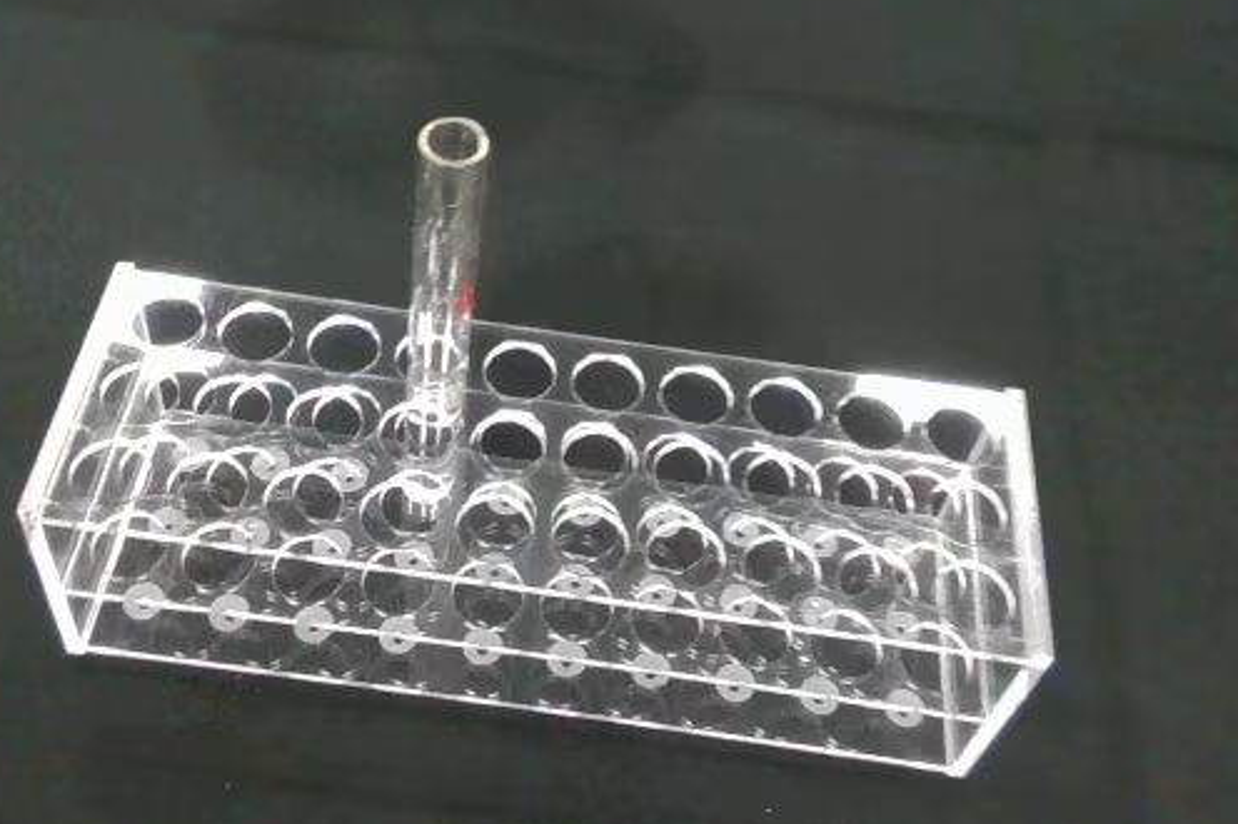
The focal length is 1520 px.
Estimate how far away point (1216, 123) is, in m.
0.604
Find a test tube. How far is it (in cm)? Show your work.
Location: (453, 143)
Edge pixels: (412, 286), (475, 290)
Apparent size = sqrt((475 - 412)^2 + (290 - 286)^2) = 63 px
Real size: about 1.6 cm
Depth = focal length * real size / apparent size = 1520 * 1.6 / 63 = 38.6 cm
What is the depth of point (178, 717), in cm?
41.2
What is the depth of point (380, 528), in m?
0.399
